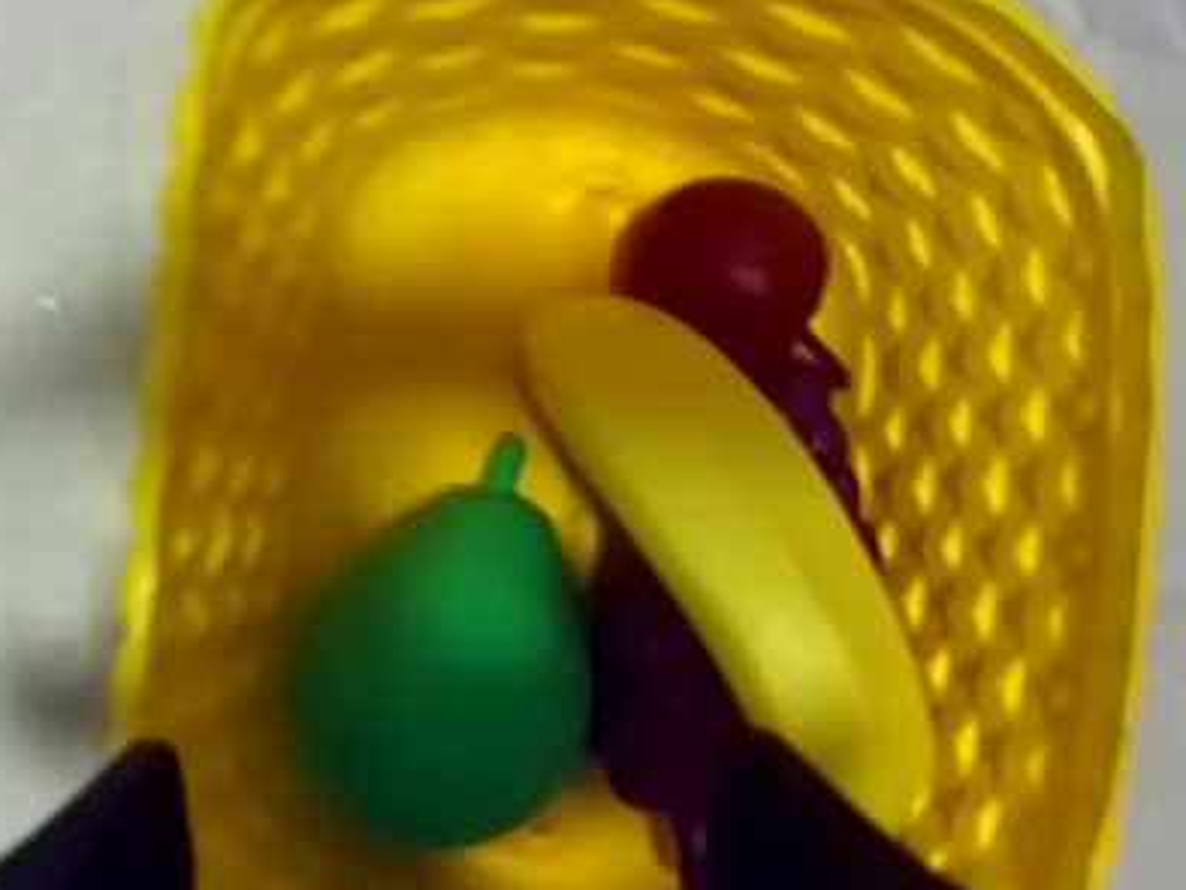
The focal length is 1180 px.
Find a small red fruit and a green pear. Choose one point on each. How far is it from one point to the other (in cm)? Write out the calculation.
Small red fruit: pixel (719, 248), depth ≈ 24.0 cm
Green pear: pixel (436, 674), depth ≈ 20.9 cm
Difference in the image plane ≈ 10.3 cm
Depth difference = 24.0 - 20.9 = 3.1 cm
Total distance = √(difference in the image plane² + depth difference²) = √(10.3² + 3.1²) = 10.8 cm
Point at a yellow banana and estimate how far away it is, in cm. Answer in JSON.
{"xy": [734, 568], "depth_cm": 20.3}
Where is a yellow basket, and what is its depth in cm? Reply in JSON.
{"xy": [1096, 402], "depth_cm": 20.9}
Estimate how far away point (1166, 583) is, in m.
0.301
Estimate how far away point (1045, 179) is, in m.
0.214
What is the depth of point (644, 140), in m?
0.273
